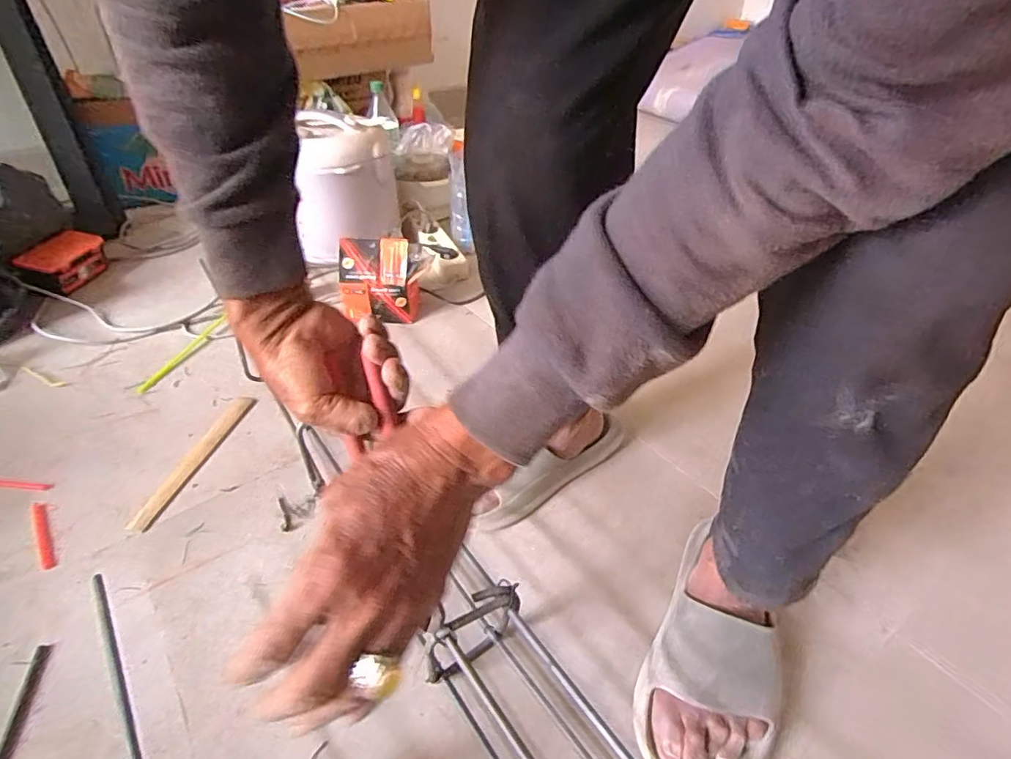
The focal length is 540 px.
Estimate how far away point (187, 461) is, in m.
0.722
